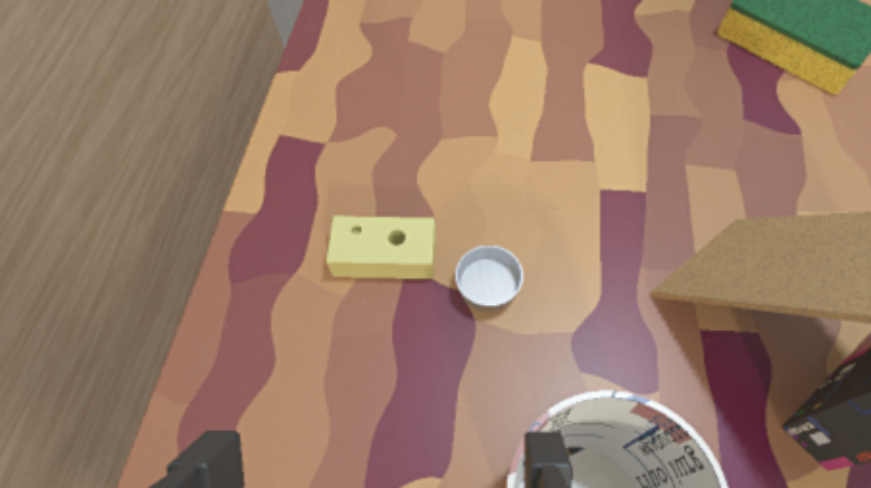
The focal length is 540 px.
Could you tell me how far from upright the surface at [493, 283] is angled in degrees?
90 deg
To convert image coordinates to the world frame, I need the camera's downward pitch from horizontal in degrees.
60 deg
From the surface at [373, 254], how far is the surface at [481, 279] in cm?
7.0 centimeters
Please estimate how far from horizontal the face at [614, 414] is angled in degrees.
87 deg
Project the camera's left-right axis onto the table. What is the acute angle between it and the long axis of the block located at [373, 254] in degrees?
3 deg
